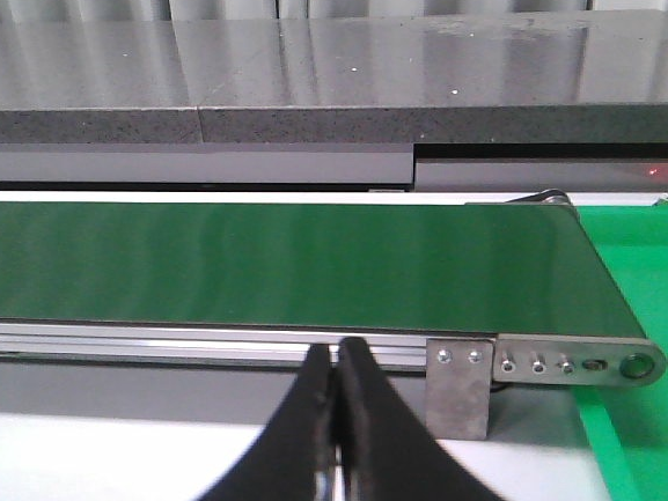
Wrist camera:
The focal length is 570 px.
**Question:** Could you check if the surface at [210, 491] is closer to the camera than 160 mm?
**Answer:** yes

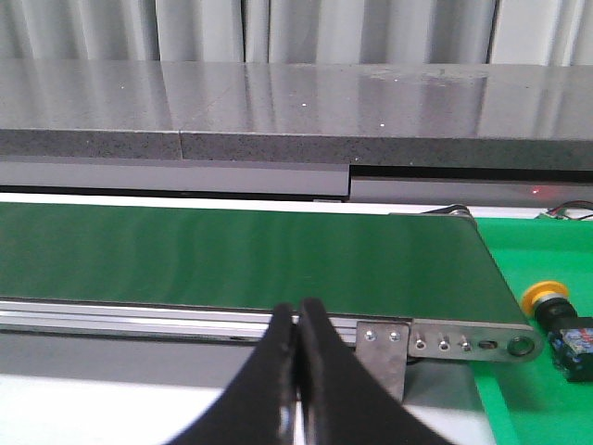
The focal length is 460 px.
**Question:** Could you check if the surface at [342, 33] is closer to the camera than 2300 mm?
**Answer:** yes

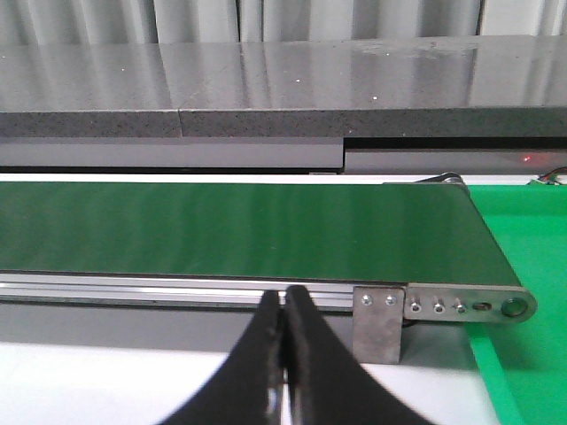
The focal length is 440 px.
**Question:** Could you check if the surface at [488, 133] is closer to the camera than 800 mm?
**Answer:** yes

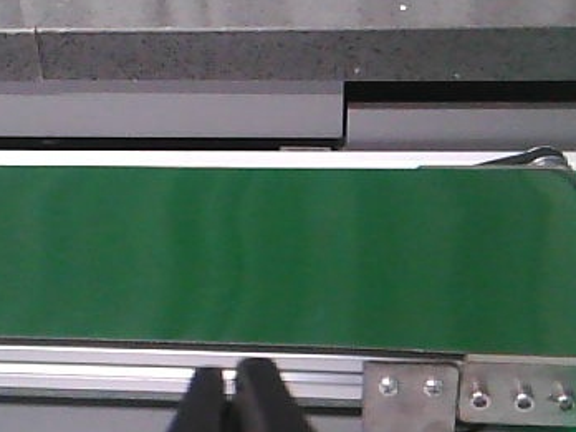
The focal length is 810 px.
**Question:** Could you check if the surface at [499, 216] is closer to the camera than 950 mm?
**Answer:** yes

